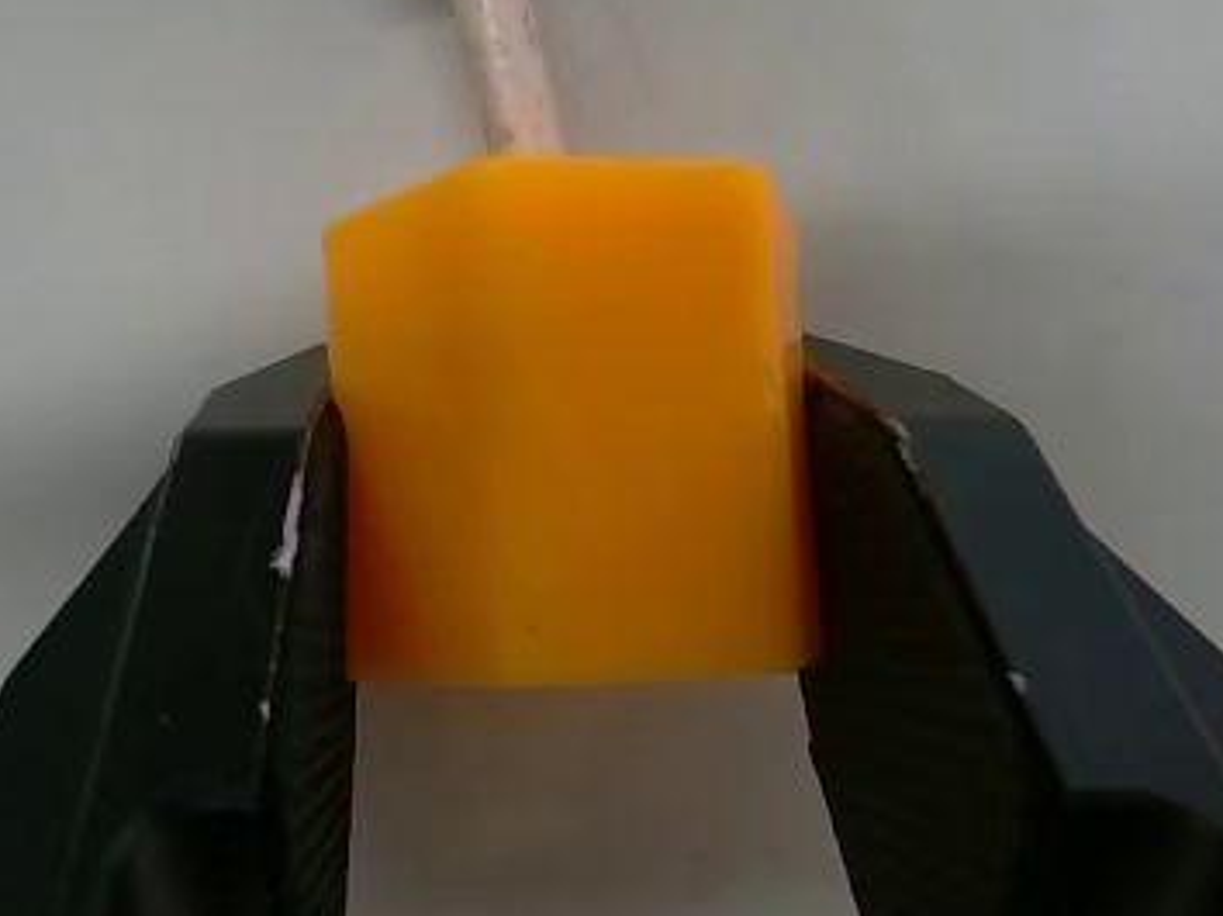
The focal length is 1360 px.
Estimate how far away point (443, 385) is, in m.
0.079
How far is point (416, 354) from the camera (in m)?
0.081
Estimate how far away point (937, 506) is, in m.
0.070
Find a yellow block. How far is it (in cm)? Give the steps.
Location: (564, 330)
Edge pixels: (555, 160), (581, 682)
Size in the image = √((581 - 555)² + (682 - 160)²) = 523 px
Real size ≈ 2.9 cm
Distance = focal length × real size / size in the image = 1360 × 2.9 / 523 = 7.5 cm
